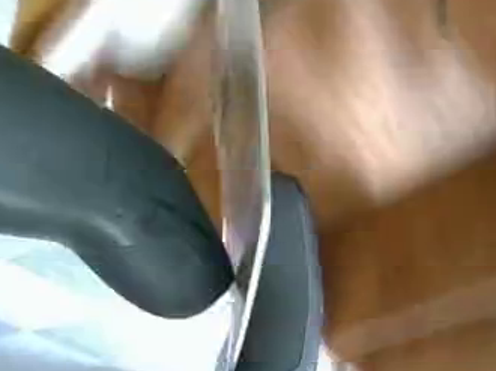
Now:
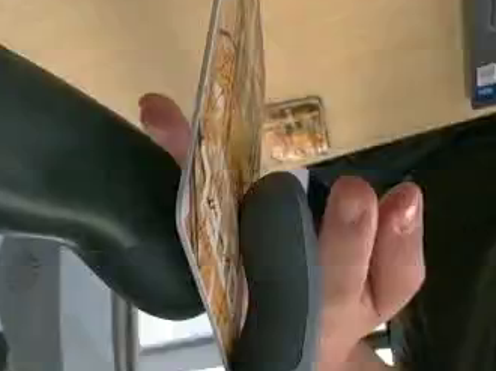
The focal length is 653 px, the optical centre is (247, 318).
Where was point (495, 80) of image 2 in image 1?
out of view
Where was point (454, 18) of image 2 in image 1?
out of view
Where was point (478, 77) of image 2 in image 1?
out of view
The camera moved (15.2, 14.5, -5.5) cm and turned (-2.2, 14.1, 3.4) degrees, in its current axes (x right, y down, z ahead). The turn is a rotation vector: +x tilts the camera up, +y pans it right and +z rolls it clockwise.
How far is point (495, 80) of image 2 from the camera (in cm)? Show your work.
In image 1: out of view, so can't triangulate
Depth ~ 53.4 cm
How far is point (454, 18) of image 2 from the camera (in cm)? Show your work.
In image 1: out of view, so can't triangulate
Depth ~ 48.3 cm
